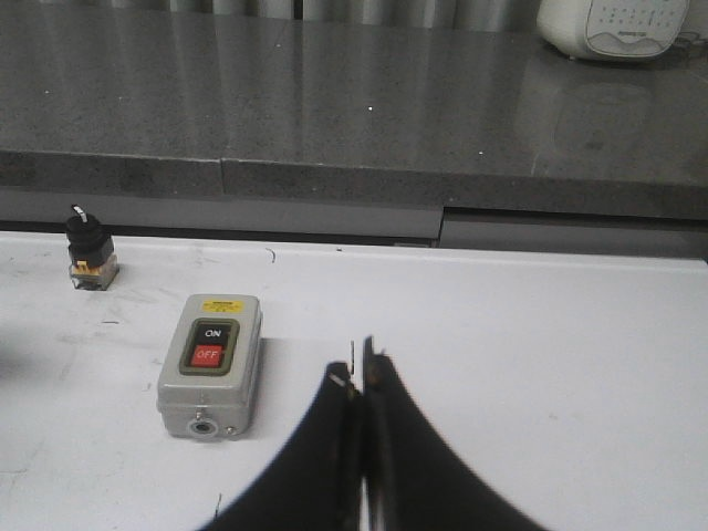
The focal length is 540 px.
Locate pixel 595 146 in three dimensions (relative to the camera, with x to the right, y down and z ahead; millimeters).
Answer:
(266, -115, 596)

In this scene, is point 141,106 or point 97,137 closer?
point 97,137

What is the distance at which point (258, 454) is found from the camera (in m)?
0.366

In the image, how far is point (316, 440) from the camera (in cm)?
8.0

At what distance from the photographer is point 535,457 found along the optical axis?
377mm

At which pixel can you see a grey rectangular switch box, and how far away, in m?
(211, 366), 0.357 m

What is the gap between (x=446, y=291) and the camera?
0.525 m

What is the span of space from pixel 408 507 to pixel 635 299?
0.539 meters

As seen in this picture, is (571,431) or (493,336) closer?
(571,431)

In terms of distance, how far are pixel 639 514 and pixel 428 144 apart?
0.377m

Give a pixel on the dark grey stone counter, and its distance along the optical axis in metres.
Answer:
(333, 100), 0.677 metres

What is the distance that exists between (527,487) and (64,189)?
1.597 feet

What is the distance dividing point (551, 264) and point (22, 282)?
51.3 centimetres

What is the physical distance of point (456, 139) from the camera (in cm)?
59.3

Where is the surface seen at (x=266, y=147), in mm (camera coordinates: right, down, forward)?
(-85, -105, 545)

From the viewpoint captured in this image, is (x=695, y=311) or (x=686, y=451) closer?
(x=686, y=451)

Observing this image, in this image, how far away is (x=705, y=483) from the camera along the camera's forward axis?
14.39 inches

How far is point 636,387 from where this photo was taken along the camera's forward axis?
436 mm

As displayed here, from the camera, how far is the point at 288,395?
409 mm
